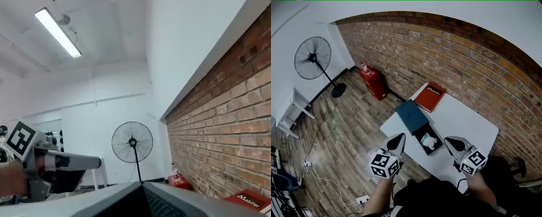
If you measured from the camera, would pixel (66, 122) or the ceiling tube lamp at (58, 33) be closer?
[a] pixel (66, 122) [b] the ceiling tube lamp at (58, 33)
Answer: b
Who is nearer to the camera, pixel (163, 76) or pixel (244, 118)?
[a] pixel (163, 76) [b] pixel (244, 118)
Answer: b
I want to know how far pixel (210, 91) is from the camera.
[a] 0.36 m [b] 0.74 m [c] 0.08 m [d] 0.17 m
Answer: b
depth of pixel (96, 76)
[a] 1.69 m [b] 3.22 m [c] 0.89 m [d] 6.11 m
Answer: b
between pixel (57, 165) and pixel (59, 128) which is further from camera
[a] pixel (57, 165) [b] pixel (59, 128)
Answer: b
